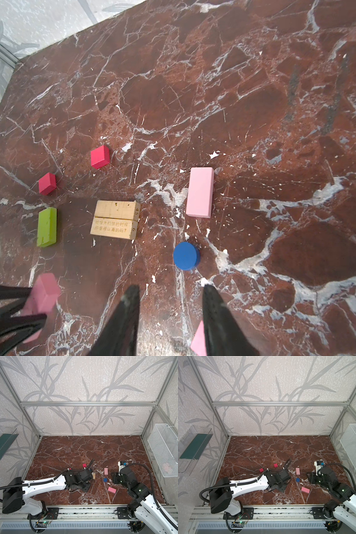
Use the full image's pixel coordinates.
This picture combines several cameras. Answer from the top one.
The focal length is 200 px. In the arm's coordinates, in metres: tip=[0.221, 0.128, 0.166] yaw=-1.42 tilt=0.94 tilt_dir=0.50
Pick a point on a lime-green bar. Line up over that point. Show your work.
Lime-green bar: at (47, 227)
Going straight down, the gripper lands at: (226, 279)
Gap right in the image ≈ -0.297 m
Gap up in the image ≈ 0.075 m
Image right, in the arm's axes = (cos(yaw), sin(yaw)) = (cos(-1.42), sin(-1.42)) = (0.150, -0.989)
Image up, in the arm's axes = (-sin(yaw), cos(yaw)) = (0.989, 0.150)
Move = gap right × image right + gap up × image up = -0.297 × (0.150, -0.989) + 0.075 × (0.989, 0.150) = (0.030, 0.305) m
Target = tip + move = (0.221, 0.128) + (0.030, 0.305) = (0.251, 0.433) m
Length of the move = √(0.030² + 0.305²) = 0.306 m
Lined up already (within 0.02 m)? 0.306 ≥ 0.02, so no
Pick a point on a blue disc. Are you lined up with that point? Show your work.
Blue disc: at (186, 256)
Going straight down, the gripper lands at: (226, 279)
Gap right in the image ≈ -0.041 m
Gap up in the image ≈ 0.023 m
Image right, in the arm's axes = (cos(yaw), sin(yaw)) = (cos(-1.42), sin(-1.42)) = (0.150, -0.989)
Image up, in the arm's axes = (-sin(yaw), cos(yaw)) = (0.989, 0.150)
Move = gap right × image right + gap up × image up = -0.041 × (0.150, -0.989) + 0.023 × (0.989, 0.150) = (0.017, 0.044) m
Target = tip + move = (0.221, 0.128) + (0.017, 0.044) = (0.238, 0.172) m
Length of the move = √(0.017² + 0.044²) = 0.047 m
Lined up (within 0.02 m)? 0.047 ≥ 0.02, so no
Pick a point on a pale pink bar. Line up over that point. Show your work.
Pale pink bar: at (200, 192)
Going straight down, the gripper lands at: (226, 279)
Gap right in the image ≈ -0.019 m
Gap up in the image ≈ 0.096 m
Image right, in the arm's axes = (cos(yaw), sin(yaw)) = (cos(-1.42), sin(-1.42)) = (0.150, -0.989)
Image up, in the arm's axes = (-sin(yaw), cos(yaw)) = (0.989, 0.150)
Move = gap right × image right + gap up × image up = -0.019 × (0.150, -0.989) + 0.096 × (0.989, 0.150) = (0.092, 0.033) m
Target = tip + move = (0.221, 0.128) + (0.092, 0.033) = (0.313, 0.161) m
Length of the move = √(0.092² + 0.033²) = 0.098 m
Lined up already (within 0.02 m)? 0.098 ≥ 0.02, so no
